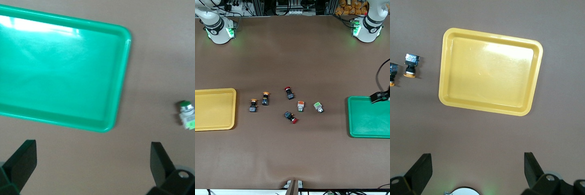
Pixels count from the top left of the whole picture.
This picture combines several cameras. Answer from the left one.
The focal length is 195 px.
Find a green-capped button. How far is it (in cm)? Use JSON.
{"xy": [189, 117], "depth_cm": 45.8}
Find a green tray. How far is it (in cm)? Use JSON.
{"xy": [45, 120], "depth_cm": 46.5}
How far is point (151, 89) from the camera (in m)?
0.472
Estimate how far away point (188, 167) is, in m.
0.519
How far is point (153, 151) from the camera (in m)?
0.140
